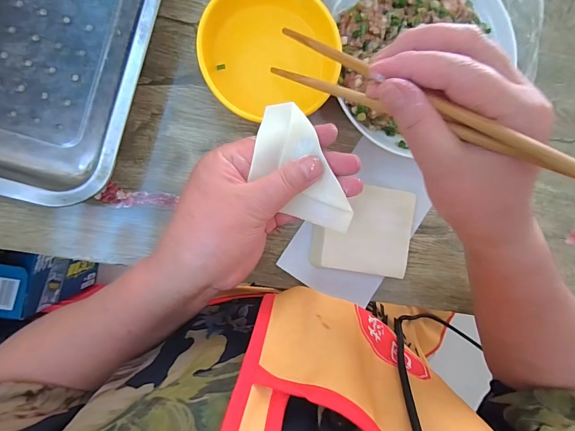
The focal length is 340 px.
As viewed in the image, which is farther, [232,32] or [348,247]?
[348,247]

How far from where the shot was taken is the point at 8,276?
0.700 meters

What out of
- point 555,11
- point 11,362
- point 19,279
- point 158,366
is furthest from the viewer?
point 19,279

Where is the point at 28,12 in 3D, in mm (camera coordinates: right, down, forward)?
(-217, -170, 296)

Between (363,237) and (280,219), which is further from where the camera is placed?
(363,237)

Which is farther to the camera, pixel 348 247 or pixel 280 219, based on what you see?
pixel 348 247

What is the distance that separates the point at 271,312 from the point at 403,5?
0.276 metres

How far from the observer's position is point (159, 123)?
314 millimetres

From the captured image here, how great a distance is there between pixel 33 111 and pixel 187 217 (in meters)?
0.193

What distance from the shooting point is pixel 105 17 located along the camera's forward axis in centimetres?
30.8

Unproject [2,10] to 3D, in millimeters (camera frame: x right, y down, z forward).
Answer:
(-236, -171, 294)

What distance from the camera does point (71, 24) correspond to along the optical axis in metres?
0.302

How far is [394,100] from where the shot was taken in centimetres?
19.2

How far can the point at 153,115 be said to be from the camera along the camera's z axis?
1.028ft

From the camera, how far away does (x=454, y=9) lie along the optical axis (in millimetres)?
293

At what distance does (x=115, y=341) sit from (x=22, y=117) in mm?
206

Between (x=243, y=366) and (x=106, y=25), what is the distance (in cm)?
30.6

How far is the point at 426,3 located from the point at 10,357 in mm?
441

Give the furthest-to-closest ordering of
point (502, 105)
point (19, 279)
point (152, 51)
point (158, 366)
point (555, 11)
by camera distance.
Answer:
point (19, 279), point (555, 11), point (152, 51), point (158, 366), point (502, 105)

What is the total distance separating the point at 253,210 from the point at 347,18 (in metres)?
0.203

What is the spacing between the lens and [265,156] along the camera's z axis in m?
0.236

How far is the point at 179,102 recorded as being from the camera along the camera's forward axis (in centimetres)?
31.6

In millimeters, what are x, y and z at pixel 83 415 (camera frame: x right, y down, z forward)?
(-115, 113, 197)
